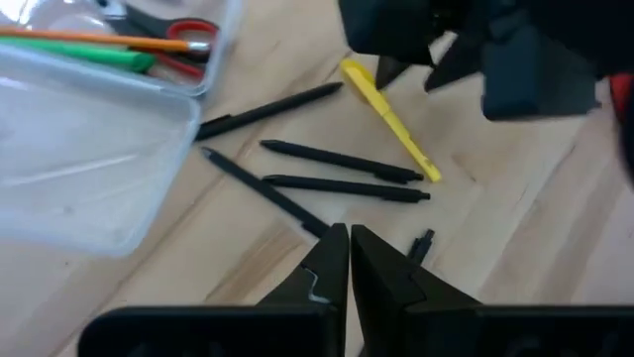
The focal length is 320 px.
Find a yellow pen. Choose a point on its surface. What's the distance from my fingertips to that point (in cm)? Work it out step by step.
Where the fingertips would meet: at (349, 238), depth ≈ 11.0 cm
Yellow pen: at (390, 118), depth ≈ 32.4 cm
Forward = object depth − fingertip depth = 32.4 − 11.0 = 21.4 cm
Right of the fingertips ≈ 6.2 cm
Down from the fingertips ≈ -8.3 cm
Distance = √(forward² + right² + down²) = √(21.4² + 6.2² + (-8.3)²) = 23.8 cm
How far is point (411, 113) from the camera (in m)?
0.34
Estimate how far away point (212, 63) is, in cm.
30.7
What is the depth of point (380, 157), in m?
0.33
